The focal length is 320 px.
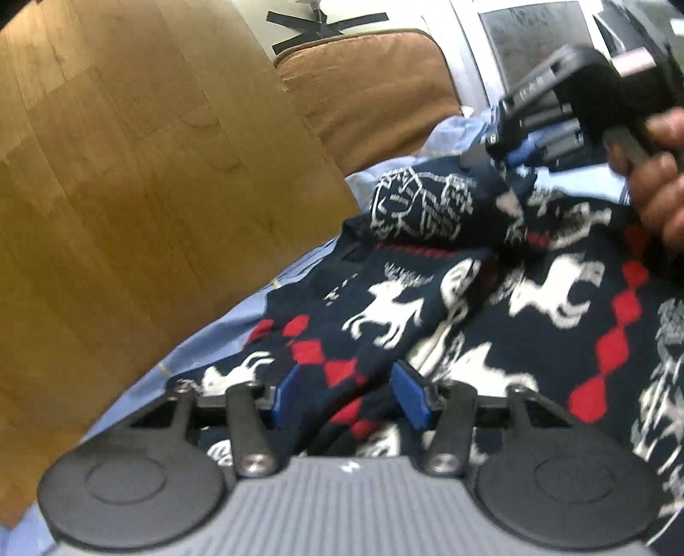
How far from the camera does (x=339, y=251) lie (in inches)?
11.79

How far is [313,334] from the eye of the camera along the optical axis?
205 millimetres

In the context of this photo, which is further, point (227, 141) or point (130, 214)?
point (227, 141)

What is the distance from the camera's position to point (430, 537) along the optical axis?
0.130 ft

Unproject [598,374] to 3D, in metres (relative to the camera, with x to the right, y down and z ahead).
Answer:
(0.117, 0.039, 0.112)

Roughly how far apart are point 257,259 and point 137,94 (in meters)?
0.225

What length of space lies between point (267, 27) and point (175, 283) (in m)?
0.312

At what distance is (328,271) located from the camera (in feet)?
0.880

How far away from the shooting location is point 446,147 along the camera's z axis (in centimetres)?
36.4

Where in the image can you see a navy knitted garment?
[491, 299]

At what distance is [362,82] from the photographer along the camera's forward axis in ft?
1.122

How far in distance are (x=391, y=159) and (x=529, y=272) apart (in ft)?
0.809

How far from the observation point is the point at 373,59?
34.1 centimetres

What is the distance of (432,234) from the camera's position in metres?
0.214

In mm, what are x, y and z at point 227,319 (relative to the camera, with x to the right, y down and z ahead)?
(-117, 27, 290)

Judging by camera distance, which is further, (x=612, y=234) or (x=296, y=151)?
(x=296, y=151)

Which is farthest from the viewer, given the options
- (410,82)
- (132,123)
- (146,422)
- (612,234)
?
(410,82)

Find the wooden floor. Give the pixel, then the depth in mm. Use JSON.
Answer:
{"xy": [128, 192], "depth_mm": 239}

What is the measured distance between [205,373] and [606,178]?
0.412 meters

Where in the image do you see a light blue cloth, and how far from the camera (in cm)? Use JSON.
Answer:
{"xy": [240, 324], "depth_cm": 29.0}
